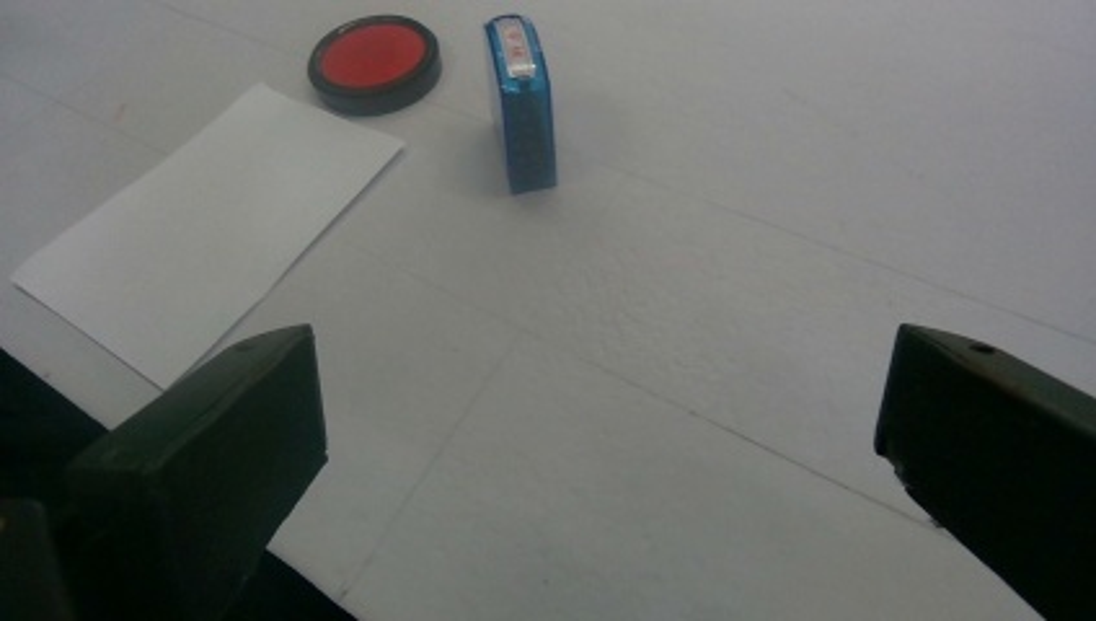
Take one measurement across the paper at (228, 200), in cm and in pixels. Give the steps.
Physical size ≈ 14.5 cm
Edges: (85, 336), (322, 112)
Apparent size = √((322 − 85)² + (336 − 112)²) = 326 px
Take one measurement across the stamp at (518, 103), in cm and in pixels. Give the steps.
Physical size ≈ 2.0 cm
Edges: (499, 106), (550, 99)
Apparent size = √((550 − 499)² + (106 − 99)²) = 51 px
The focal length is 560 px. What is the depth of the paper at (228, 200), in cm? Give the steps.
Depth = focal length × physical size / apparent size = 560 × 14.5 / 326 = 24.9 cm
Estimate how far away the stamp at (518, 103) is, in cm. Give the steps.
Depth = focal length × physical size / apparent size = 560 × 2.0 / 51 = 22.0 cm
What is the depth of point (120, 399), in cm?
21.0
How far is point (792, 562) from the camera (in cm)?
16.7
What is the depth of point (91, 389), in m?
0.214
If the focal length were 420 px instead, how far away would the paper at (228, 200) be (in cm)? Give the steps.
Depth = focal length × physical size / apparent size = 420 × 14.5 / 326 = 18.7 cm
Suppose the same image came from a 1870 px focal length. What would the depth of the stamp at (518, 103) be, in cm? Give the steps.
Depth = focal length × physical size / apparent size = 1870 × 2.0 / 51 = 73.3 cm
